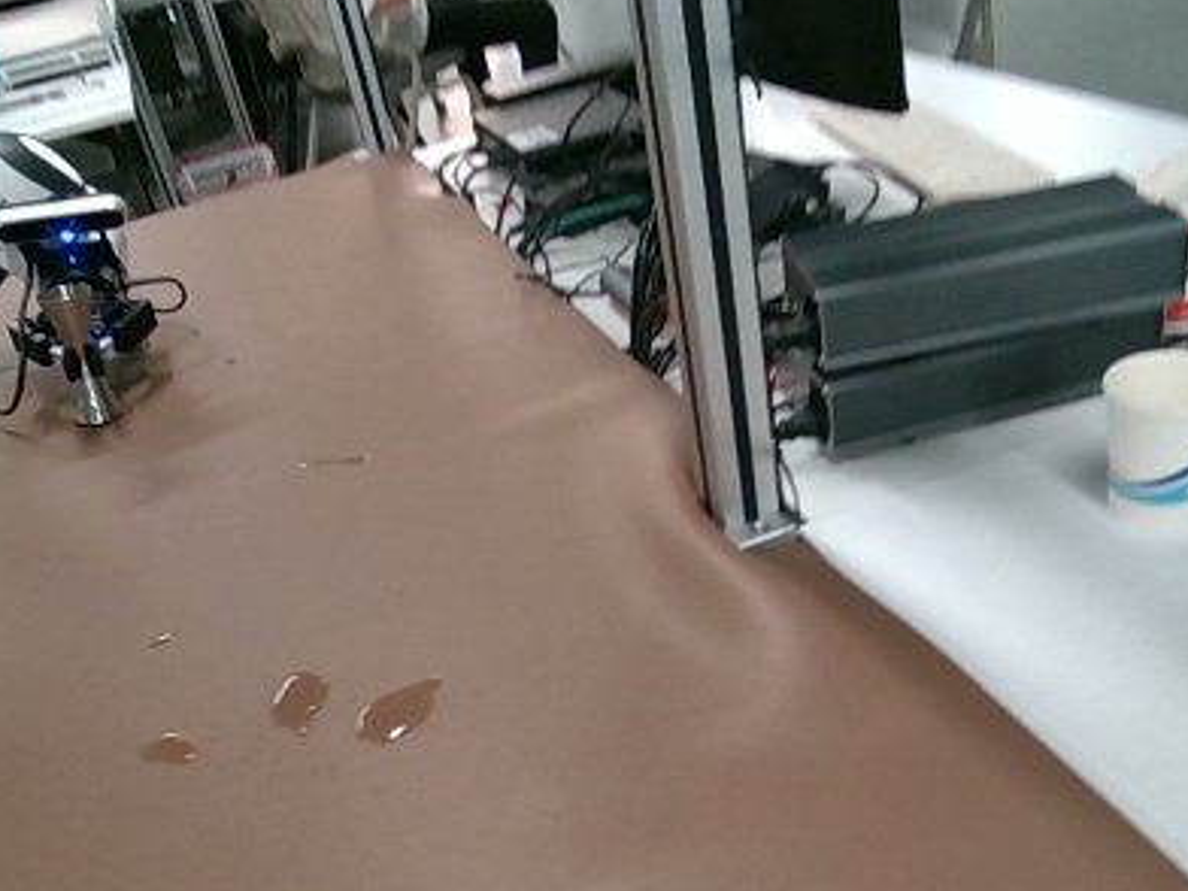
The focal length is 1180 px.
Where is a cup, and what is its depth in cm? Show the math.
Position in the image: (1168, 398)
Opposite edges: (1171, 350), (1171, 519)
Apparent span = 519 - 350 = 169 px
Real span ≈ 9.7 cm
Distance from the camera = focal length · real span / apparent span = 1180 · 9.7 / 169 = 67.7 cm
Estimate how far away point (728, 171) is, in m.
0.606
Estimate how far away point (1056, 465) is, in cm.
75.4
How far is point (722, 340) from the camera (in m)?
0.656
